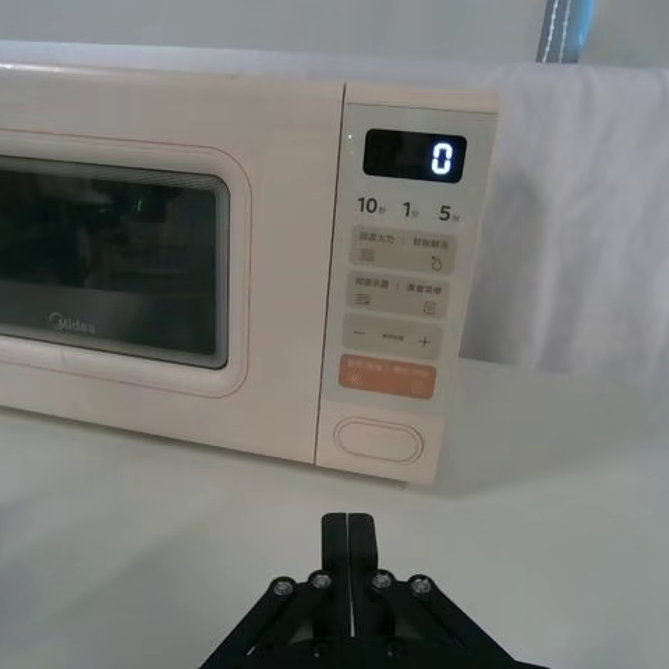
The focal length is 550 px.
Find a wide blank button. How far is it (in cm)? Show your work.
Pixel: (379, 439)
Endpoints: (333, 433), (423, 447)
Span in the image = sqrt((423 - 333)^2 + (447 - 433)^2) = 91 px
Physical span: about 5.9 cm
Distance = focal length * physical span / span in the image = 550 * 5.9 / 91 = 35.7 cm
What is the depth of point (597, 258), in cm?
60.4
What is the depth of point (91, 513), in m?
0.335
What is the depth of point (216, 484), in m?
0.370
